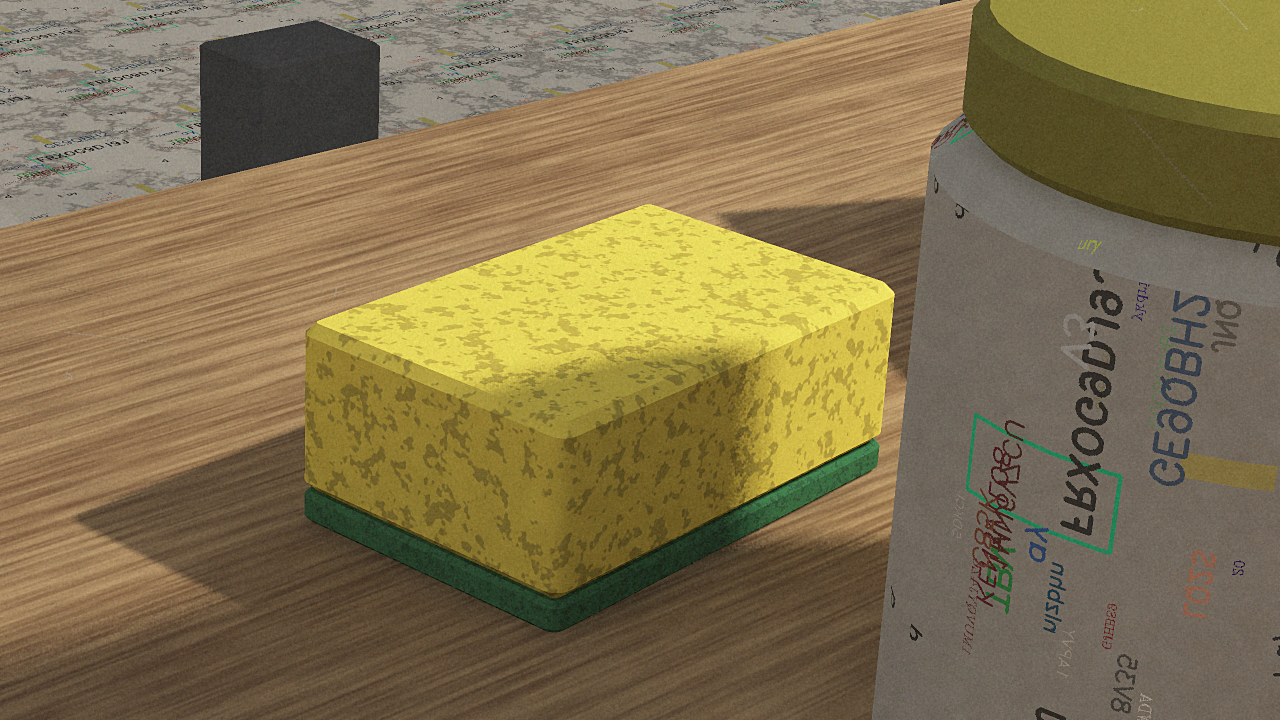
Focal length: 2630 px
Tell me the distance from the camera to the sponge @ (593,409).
17.0 inches.

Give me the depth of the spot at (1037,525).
12.1 inches.

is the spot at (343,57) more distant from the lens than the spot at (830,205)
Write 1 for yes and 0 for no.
1

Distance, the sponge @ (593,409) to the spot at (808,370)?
2.3 inches.

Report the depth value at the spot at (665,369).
17.7 inches.

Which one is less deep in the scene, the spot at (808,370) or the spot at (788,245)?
The spot at (808,370).

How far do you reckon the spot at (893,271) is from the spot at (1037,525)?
11.8 inches.

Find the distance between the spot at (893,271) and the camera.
23.9 inches.

